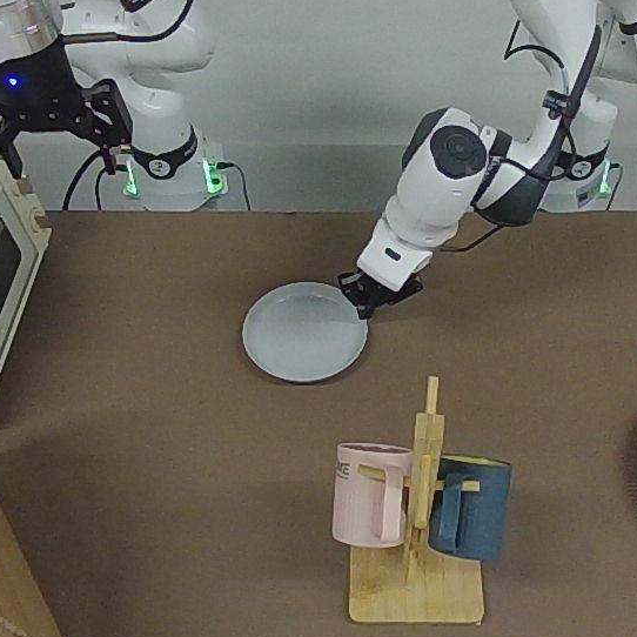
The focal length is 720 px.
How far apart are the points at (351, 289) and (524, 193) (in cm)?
27.4
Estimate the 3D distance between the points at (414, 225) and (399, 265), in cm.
5.4
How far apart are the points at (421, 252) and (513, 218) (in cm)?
12.4
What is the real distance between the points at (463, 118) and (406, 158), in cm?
8.5
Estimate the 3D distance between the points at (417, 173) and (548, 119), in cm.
18.8
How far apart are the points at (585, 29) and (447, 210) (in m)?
0.263
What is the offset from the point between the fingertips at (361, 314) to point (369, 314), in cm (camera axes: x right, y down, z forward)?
1.3, 0.1, -1.8
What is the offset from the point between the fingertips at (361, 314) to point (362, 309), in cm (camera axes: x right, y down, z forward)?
0.2, -0.6, -2.4
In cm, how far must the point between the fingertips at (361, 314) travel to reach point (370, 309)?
3.1
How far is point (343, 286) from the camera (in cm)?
100.0
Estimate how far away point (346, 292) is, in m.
1.007
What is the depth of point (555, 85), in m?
0.870
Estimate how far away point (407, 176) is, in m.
0.842
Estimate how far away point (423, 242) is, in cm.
88.8
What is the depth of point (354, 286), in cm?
101.0
